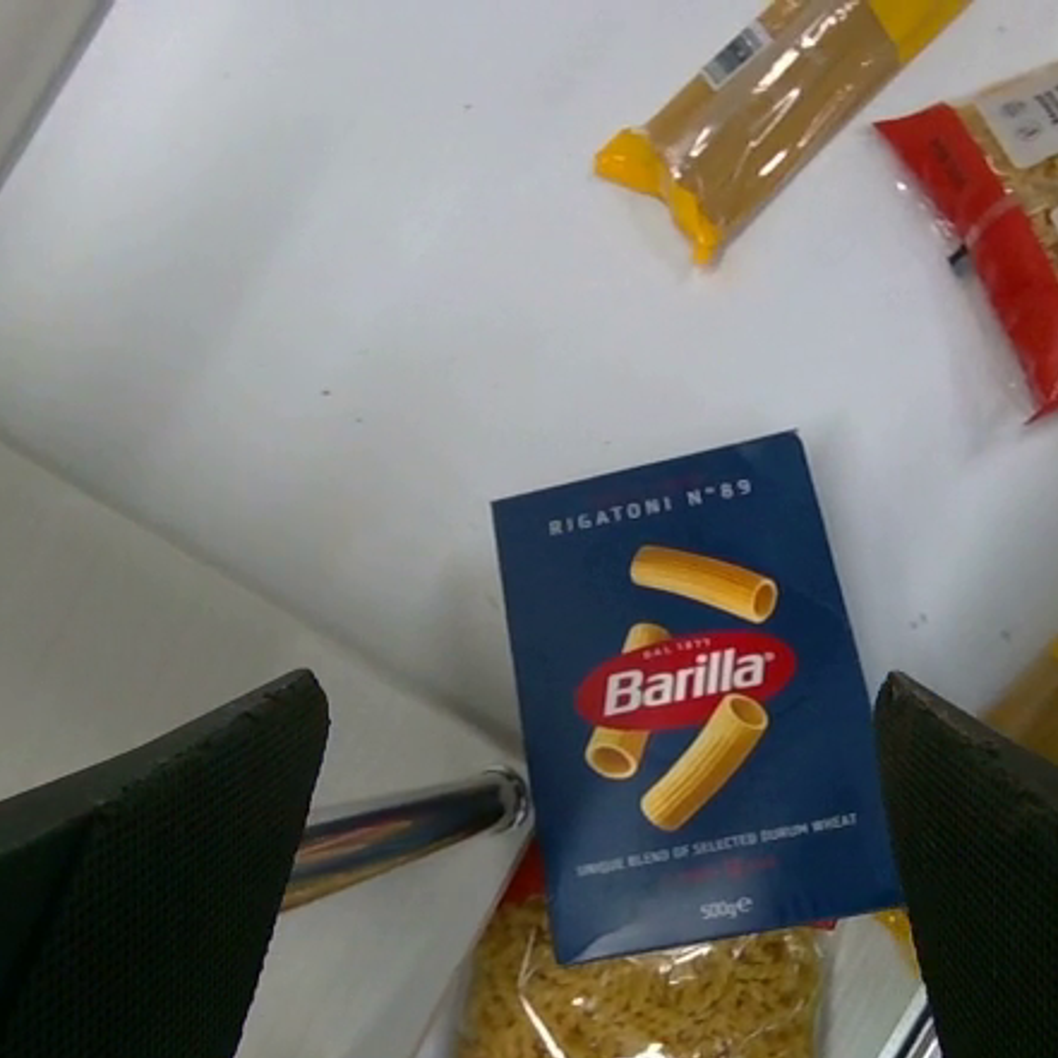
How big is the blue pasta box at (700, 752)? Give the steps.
Real size: about 19.2 cm
Edge pixels: (654, 464), (730, 933)
Size in pixels = sqrt((730 - 654)^2 + (933 - 464)^2) = 475 px
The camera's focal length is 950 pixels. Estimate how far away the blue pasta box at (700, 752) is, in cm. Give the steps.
Distance = focal length * real size / size in pixels = 950 * 19.2 / 475 = 38.4 cm
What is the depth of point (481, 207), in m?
0.521
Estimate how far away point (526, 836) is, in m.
0.404
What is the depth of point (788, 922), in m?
0.345
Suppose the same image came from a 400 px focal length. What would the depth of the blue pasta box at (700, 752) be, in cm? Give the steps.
Distance = focal length * real size / size in pixels = 400 * 19.2 / 475 = 16.2 cm
